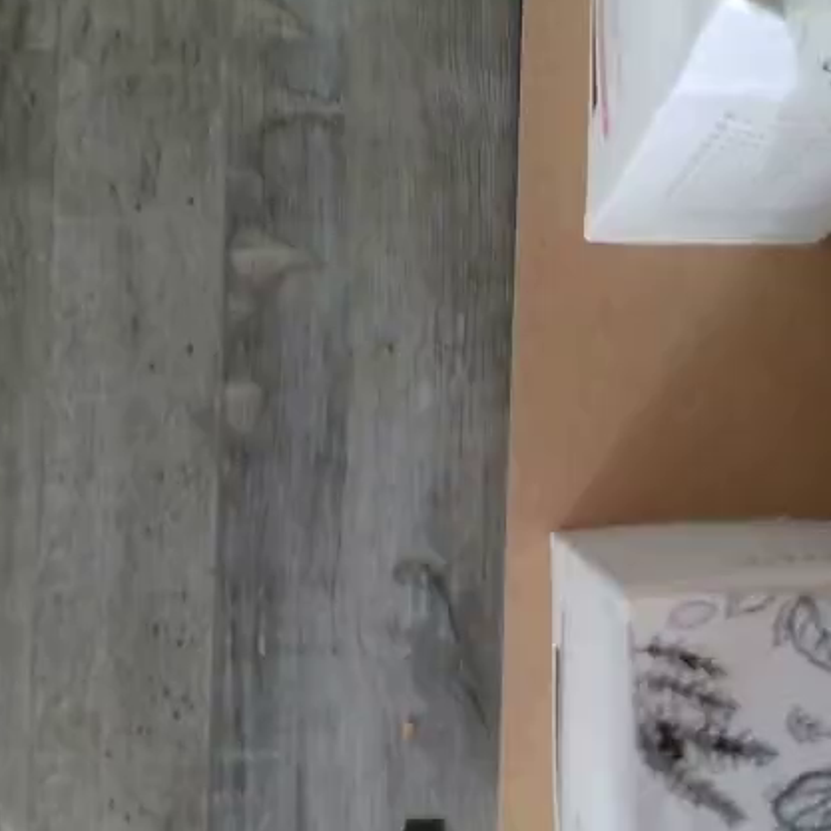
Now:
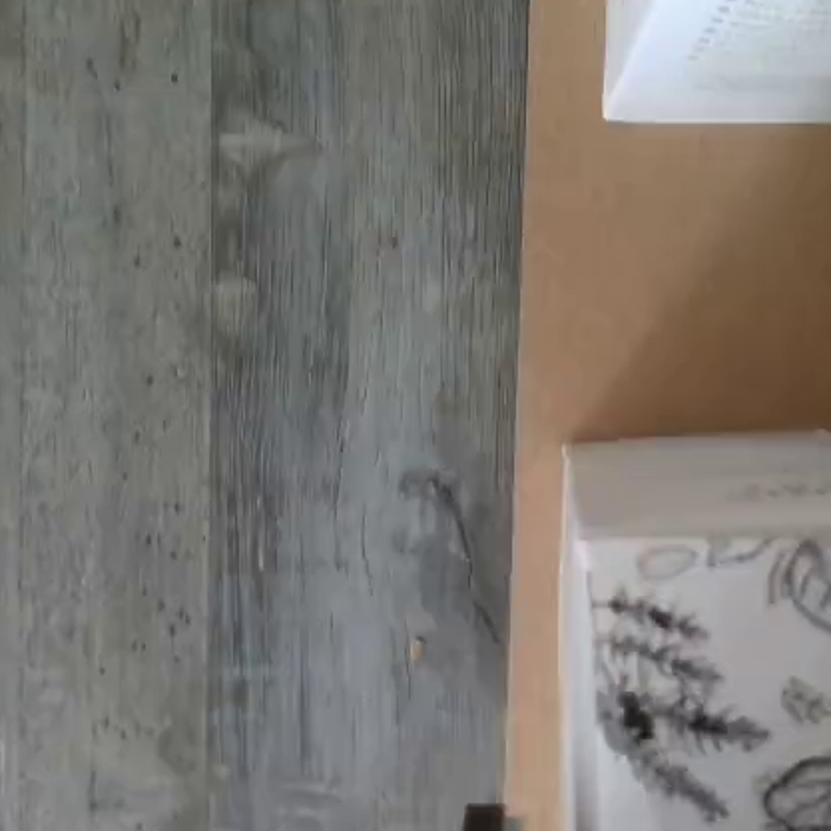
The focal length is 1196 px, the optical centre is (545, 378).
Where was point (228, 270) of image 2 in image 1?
[236, 374]
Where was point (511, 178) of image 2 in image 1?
[497, 290]
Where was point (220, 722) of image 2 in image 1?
[219, 804]
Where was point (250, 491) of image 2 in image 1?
[253, 581]
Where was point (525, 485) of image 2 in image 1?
[515, 571]
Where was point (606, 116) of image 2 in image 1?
[587, 237]
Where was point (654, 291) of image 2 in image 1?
[632, 394]
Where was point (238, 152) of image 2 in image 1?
[248, 267]
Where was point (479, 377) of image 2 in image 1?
[468, 472]
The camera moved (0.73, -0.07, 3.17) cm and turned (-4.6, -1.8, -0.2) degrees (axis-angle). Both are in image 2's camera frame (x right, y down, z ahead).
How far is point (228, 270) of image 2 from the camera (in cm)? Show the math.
Match in image 1: (236, 374)
Lens distortion: small
Without the rotation = (236, 374) rotated by (4.6, 1.8, 0.2) degrees = (275, 277)
Disparity in x = 275 - 228 = 47 px
Pixels from centre = 275 - 545 = -270 px
Depth = (focal length × move right - pixels from centre × move ahead) / disparity = (1196 × 0.73 - (-270) × 3.17) / 47 = (873.08 - (-855.9)) / 47 = 1728.98 / 47 = 36.8 cm
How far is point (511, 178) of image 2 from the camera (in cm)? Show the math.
Match in image 1: (497, 290)
Lens distortion: small
Without the rotation = (497, 290) rotated by (4.6, 1.8, 0.2) degrees = (535, 193)
Disparity in x = 535 - 511 = 24 px
Pixels from centre = 535 - 545 = -10 px
Depth = (focal length × move right - pixels from centre × move ahead) / disparity = (1196 × 0.73 - (-10) × 3.17) / 24 = (873.08 - (-31.7)) / 24 = 904.78 / 24 = 37.7 cm
